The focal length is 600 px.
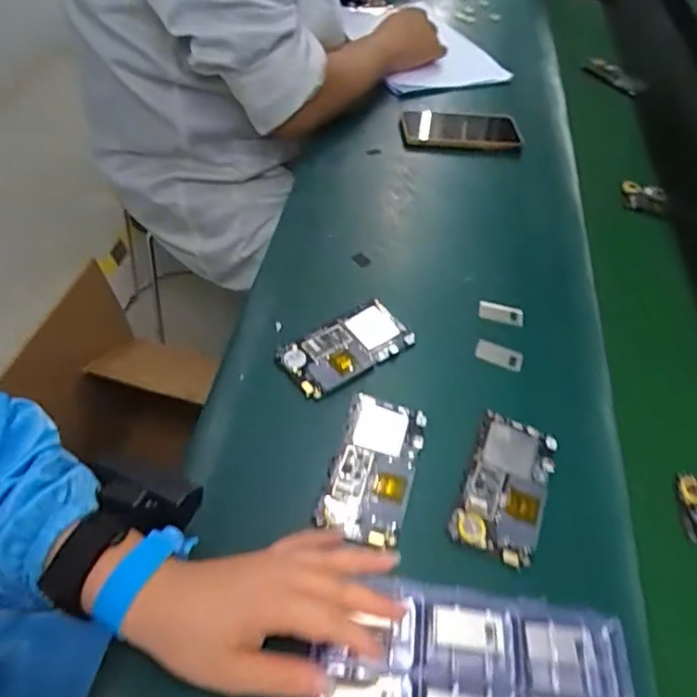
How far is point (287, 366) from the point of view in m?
0.544

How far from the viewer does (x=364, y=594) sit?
360mm

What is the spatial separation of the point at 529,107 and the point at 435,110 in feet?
0.456

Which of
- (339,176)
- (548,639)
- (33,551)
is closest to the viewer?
(33,551)

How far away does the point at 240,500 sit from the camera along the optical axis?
1.442ft

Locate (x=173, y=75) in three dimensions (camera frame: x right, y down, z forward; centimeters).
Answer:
(-23.0, -35.9, 78.8)

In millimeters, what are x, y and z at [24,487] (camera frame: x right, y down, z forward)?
(-189, 82, 351)

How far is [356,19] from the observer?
1059mm

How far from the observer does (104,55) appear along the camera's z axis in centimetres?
79.9

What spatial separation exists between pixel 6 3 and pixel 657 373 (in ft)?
3.397

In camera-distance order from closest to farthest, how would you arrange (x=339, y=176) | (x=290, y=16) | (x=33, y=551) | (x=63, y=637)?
(x=33, y=551) < (x=63, y=637) < (x=290, y=16) < (x=339, y=176)

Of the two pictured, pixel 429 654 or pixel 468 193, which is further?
pixel 468 193

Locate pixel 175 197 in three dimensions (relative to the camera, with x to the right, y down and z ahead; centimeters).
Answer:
(-26.6, -23.2, 92.4)

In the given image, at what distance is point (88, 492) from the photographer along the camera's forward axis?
38.7cm

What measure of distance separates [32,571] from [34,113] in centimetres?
78.9

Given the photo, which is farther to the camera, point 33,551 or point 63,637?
point 63,637

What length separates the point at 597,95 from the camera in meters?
1.026

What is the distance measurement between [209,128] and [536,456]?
2.117 ft

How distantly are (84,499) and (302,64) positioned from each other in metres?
0.532

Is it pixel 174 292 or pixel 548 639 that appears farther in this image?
pixel 174 292

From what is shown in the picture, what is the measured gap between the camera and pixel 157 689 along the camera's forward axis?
0.365 m

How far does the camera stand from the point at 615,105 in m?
1.024

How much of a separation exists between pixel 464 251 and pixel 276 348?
26.5cm
